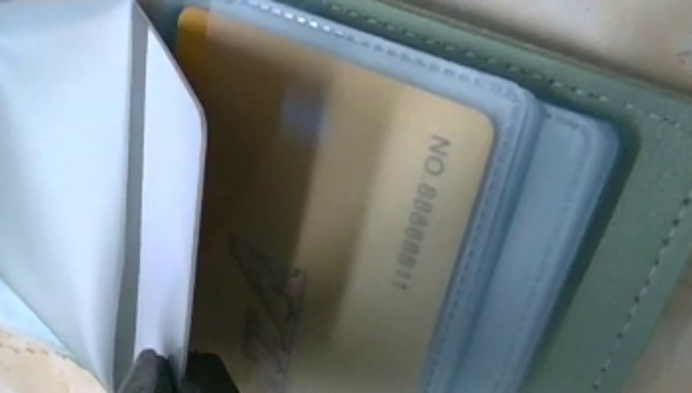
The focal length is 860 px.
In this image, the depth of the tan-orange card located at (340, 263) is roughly 142 millimeters.
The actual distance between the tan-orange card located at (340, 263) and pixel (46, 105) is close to 66 millimeters.
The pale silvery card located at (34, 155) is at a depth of 164 millimeters.
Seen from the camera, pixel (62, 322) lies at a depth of 176 millimeters.
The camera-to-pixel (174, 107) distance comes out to 142 millimeters.
